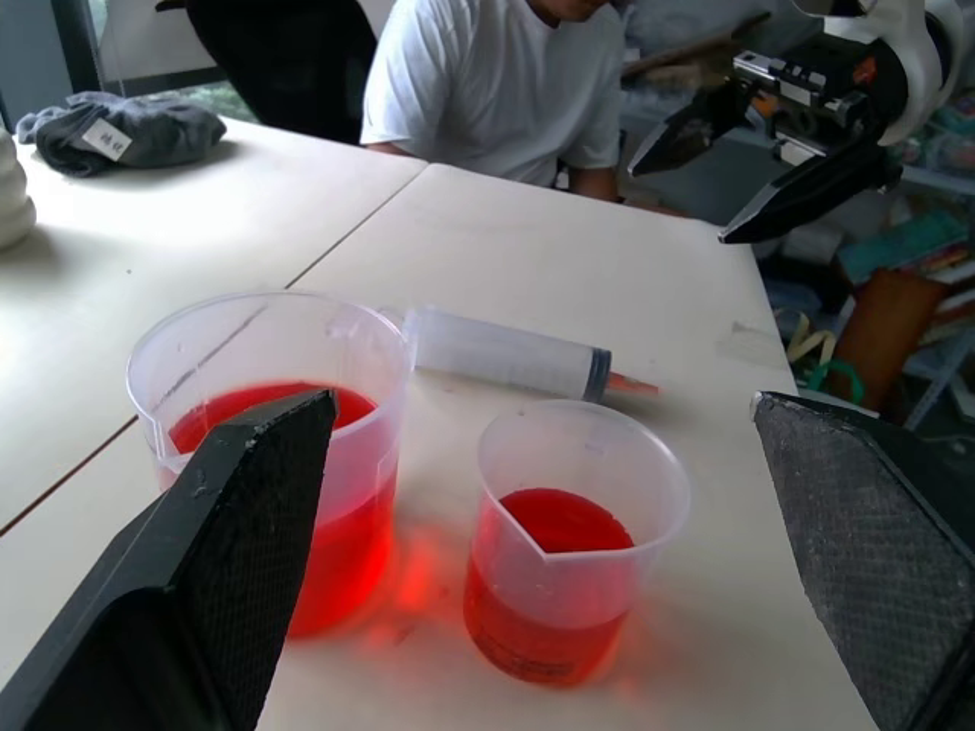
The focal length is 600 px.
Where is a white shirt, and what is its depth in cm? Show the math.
Pixel: (503, 75)
Edge pixels: (366, 90), (619, 100)
Apparent span = √((619 - 366)² + (100 - 90)²) = 253 px
True span ≈ 43.2 cm
Distance from the camera = focal length · true span / apparent span = 600 · 43.2 / 253 = 102.5 cm
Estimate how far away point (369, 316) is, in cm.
24.1
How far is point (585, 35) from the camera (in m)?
0.969
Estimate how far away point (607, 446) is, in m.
0.246
